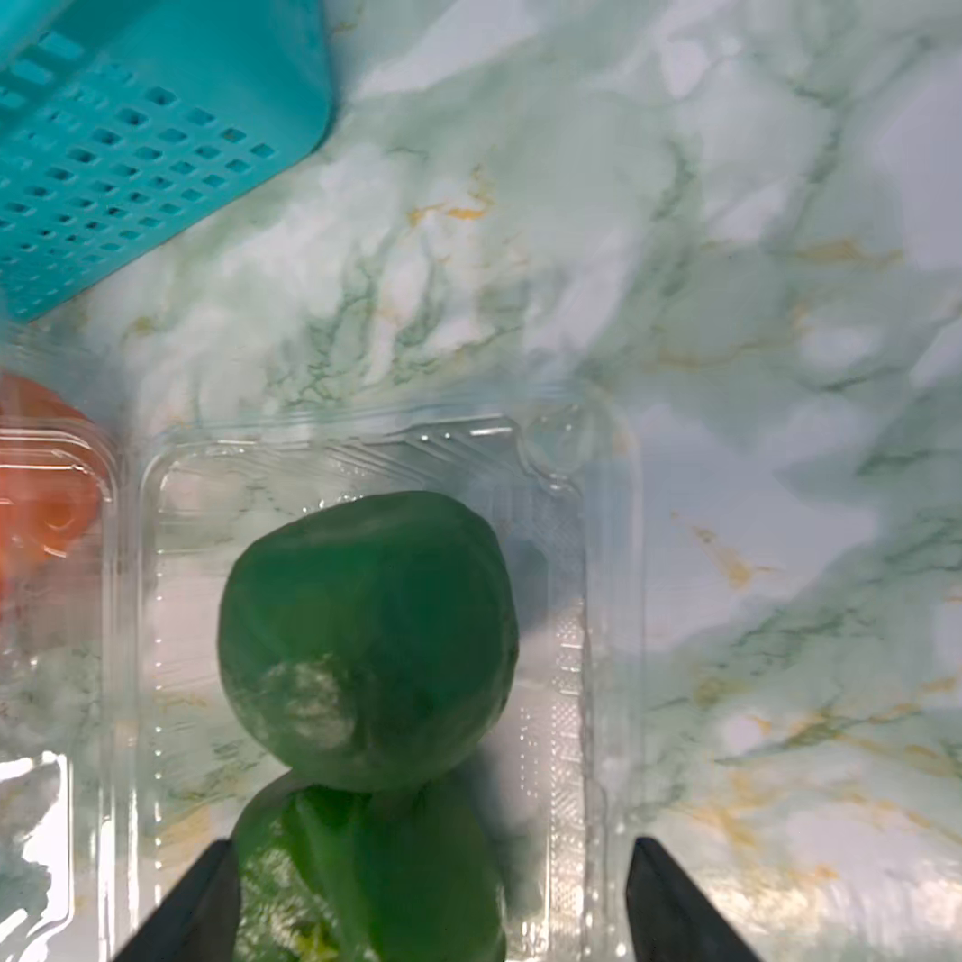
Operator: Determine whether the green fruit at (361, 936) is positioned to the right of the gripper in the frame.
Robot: No.
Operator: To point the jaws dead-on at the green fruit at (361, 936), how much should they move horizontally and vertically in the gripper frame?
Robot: Shift 12 millimetres left and 45 millimetres down.
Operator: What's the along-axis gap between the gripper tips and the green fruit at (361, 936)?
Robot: Around 18 millimetres to go.
